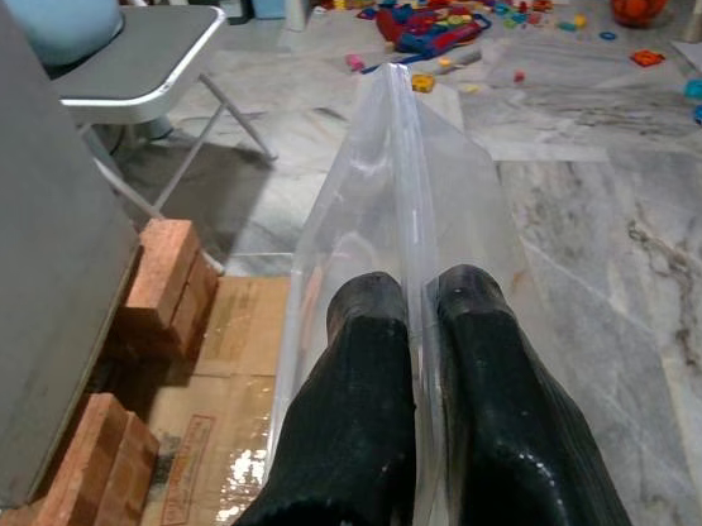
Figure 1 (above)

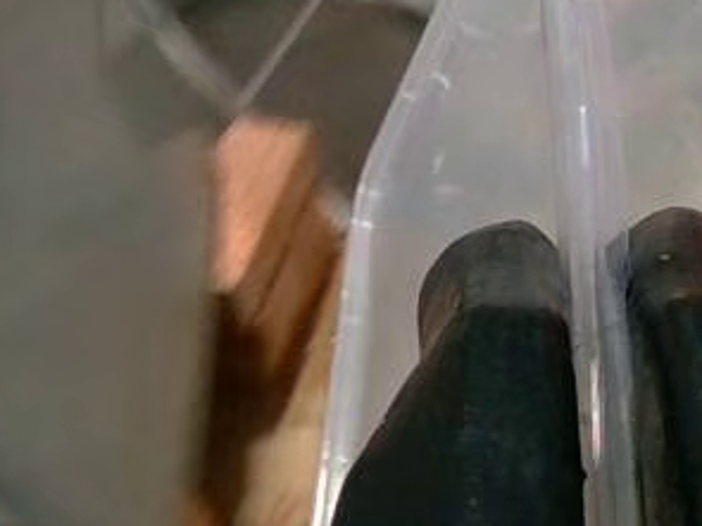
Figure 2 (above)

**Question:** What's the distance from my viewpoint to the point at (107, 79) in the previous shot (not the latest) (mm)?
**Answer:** 885 millimeters

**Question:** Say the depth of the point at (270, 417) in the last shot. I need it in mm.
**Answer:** 976 millimeters

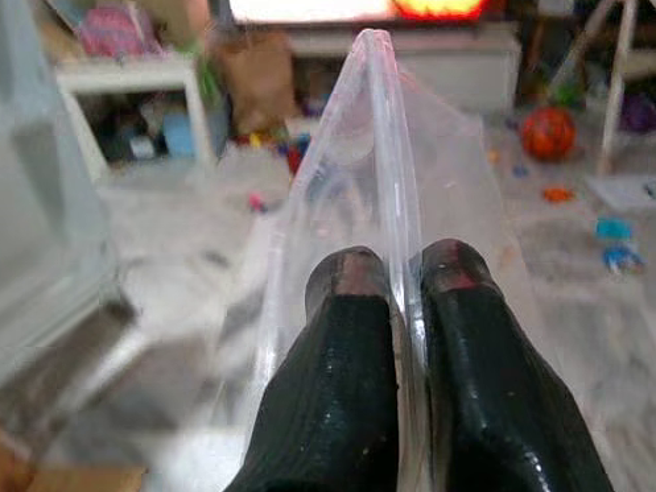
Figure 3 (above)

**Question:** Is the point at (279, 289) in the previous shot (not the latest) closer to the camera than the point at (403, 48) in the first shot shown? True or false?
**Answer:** true

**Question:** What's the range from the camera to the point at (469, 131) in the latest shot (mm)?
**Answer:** 169 millimeters

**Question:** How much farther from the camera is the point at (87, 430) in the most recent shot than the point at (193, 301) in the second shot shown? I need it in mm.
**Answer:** 151 millimeters

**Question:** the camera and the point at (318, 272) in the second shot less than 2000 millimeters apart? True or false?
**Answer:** true

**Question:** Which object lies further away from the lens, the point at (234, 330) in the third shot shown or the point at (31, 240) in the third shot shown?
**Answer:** the point at (234, 330) in the third shot shown

